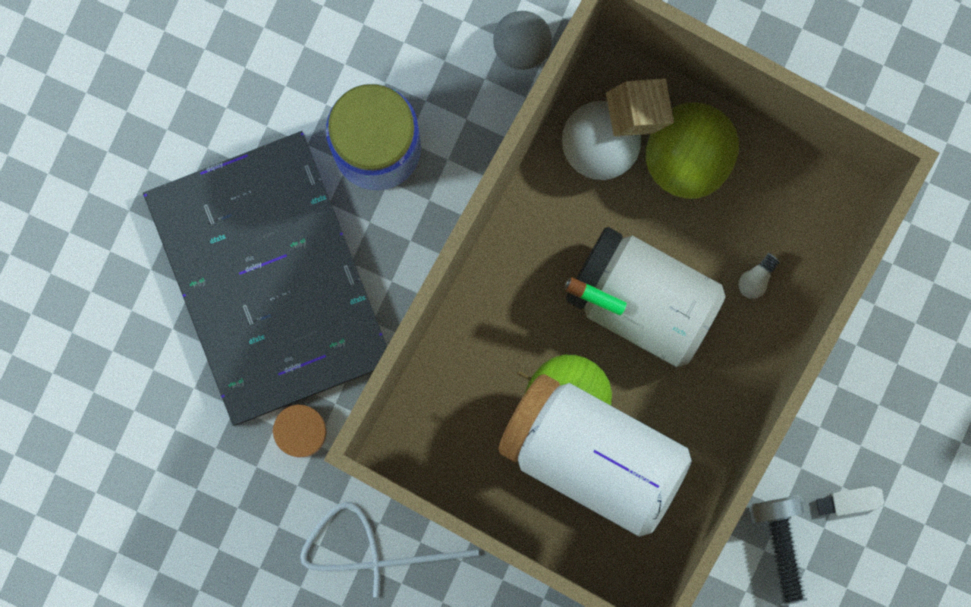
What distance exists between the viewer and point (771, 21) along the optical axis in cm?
208.3

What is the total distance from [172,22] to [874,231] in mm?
536

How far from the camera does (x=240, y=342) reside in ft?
6.723

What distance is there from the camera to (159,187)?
6.751ft

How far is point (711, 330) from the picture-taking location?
206.3cm

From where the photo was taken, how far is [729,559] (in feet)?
6.736

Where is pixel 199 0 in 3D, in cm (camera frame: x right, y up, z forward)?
(-21.0, 22.2, 208.4)

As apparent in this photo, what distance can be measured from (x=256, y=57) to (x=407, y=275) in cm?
19.5

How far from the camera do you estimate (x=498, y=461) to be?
6.744 ft

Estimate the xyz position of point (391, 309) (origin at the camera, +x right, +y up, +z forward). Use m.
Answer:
(-0.069, -0.005, 2.067)

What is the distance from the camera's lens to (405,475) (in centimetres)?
205.5

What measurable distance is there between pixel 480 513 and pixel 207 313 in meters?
0.244

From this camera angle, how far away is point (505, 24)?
2046 millimetres

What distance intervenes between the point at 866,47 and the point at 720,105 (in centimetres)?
11.6
